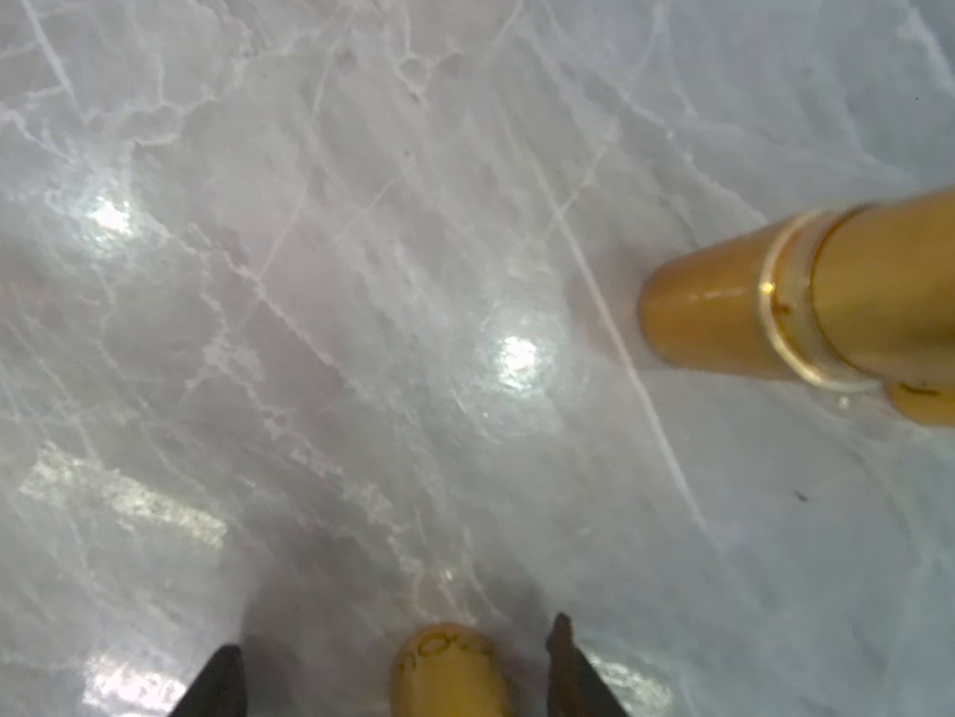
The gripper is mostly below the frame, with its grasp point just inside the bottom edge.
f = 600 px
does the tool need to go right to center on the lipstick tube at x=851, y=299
yes
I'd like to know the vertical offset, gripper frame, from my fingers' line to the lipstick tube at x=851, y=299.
up: 6.5 cm
